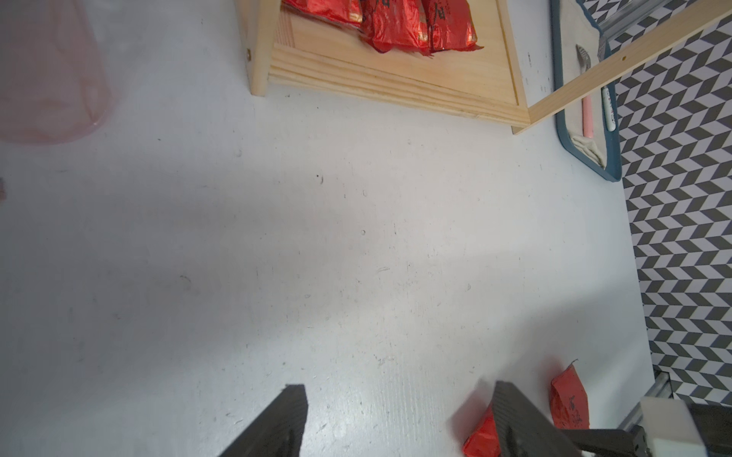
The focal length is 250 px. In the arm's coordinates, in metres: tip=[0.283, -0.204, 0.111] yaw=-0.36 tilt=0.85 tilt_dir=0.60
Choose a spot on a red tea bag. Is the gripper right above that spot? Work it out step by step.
Red tea bag: at (395, 21)
Spot straight below the gripper: (312, 349)
Offset right in the picture ≈ 0.033 m
Offset up in the picture ≈ 0.220 m
Picture right, in the arm's axes = (cos(yaw), sin(yaw)) = (cos(-0.36), sin(-0.36)) = (0.936, -0.352)
Picture up, in the arm's axes = (-sin(yaw), cos(yaw)) = (0.352, 0.936)
Move = offset right × picture right + offset up × picture up = 0.033 × (0.936, -0.352) + 0.220 × (0.352, 0.936) = (0.108, 0.194) m
Goal = tip + move = (0.283, -0.204) + (0.108, 0.194) = (0.391, -0.010) m
Distance to move = √(0.108² + 0.194²) = 0.222 m
Lined up (within 0.02 m)? 0.222 ≥ 0.02, so no
